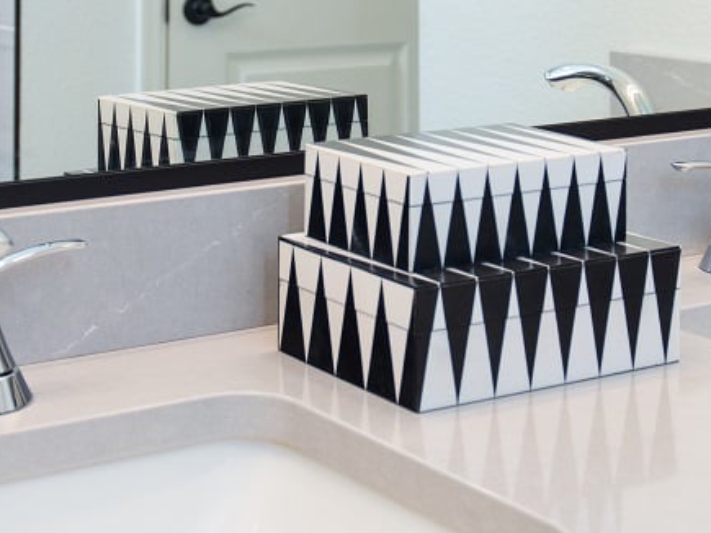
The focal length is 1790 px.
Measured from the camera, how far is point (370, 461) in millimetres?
1119

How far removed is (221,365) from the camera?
1267 mm

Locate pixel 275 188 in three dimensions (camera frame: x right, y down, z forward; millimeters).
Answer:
(-60, -58, 1343)

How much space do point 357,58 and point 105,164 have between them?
0.22 metres

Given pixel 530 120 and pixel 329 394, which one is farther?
pixel 530 120

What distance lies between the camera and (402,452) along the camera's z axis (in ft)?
3.60

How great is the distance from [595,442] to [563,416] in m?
0.06

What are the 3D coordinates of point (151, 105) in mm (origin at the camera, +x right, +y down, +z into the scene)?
(-148, -117, 1302)

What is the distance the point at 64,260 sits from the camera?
1.26 m

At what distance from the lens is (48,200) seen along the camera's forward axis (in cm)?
126

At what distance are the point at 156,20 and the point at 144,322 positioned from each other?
0.22 m

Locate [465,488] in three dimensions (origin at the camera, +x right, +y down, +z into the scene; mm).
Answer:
(64, 129, 1043)

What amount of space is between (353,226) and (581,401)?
20 cm

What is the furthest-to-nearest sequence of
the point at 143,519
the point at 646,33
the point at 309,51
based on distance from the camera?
the point at 646,33 > the point at 309,51 > the point at 143,519

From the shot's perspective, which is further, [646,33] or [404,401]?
[646,33]

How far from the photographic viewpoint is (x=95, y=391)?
3.96 ft

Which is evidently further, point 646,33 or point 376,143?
point 646,33

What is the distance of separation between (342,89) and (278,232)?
5.0 inches

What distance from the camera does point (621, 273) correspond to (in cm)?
125

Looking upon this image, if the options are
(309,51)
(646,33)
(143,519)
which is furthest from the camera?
(646,33)

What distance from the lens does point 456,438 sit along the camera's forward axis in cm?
113

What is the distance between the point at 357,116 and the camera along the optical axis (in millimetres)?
1393

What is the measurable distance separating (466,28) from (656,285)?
0.98 ft
